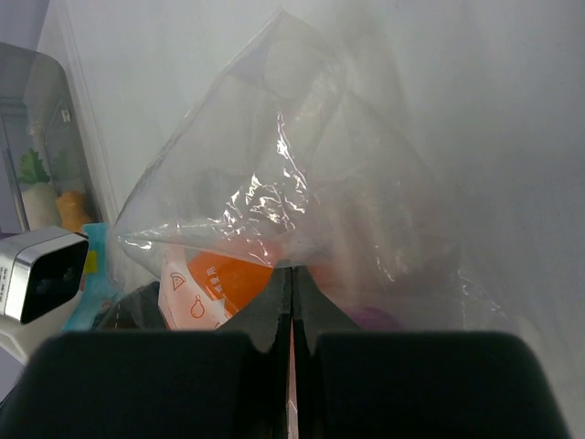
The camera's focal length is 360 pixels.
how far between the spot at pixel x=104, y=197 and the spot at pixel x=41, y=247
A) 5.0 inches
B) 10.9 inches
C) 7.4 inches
B

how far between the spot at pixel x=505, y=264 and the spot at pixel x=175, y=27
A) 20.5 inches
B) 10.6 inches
B

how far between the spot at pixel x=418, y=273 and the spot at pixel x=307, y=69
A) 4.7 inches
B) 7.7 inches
A

